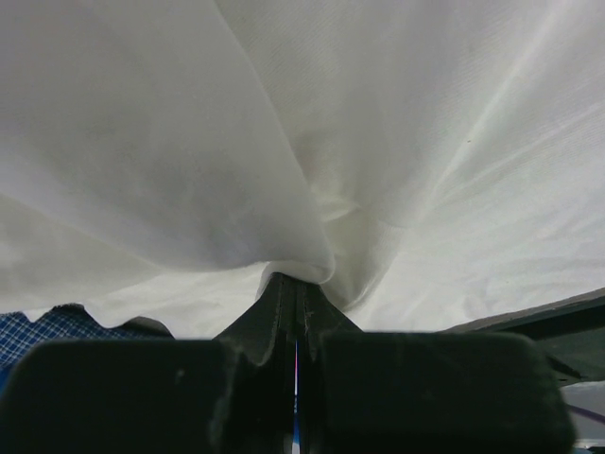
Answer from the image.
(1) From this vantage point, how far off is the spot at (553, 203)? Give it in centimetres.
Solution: 12 centimetres
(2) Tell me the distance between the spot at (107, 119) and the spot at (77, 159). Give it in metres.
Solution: 0.02 metres
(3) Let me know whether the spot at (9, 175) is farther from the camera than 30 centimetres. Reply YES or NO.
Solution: NO
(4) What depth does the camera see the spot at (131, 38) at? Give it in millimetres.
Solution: 77 millimetres
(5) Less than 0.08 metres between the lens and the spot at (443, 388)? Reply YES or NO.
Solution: YES
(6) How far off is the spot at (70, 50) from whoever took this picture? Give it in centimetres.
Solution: 8 centimetres
